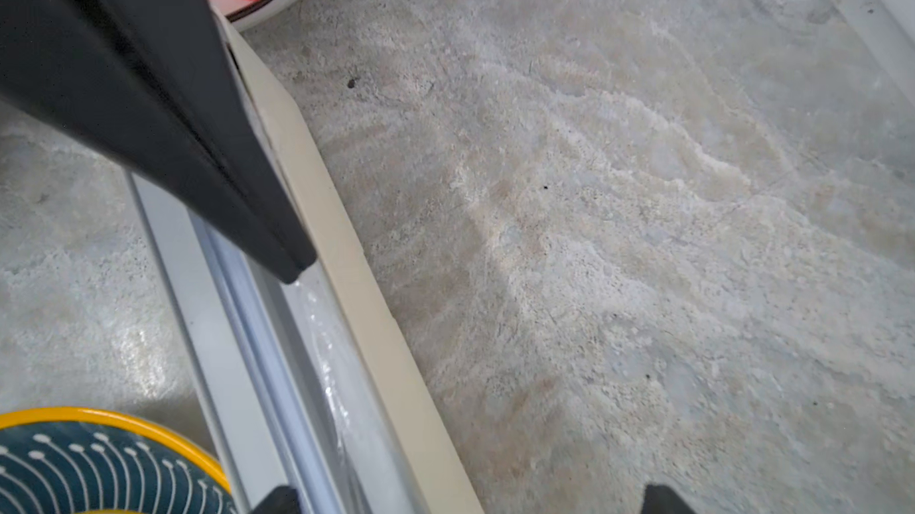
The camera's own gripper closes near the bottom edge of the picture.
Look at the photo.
What's the approach distance from the fingertips to the plate at pixel x=85, y=485, in mm?
54 millimetres
The plate at pixel x=85, y=485, left or right of the fingertips, and how much, in mm?
155 millimetres to the left
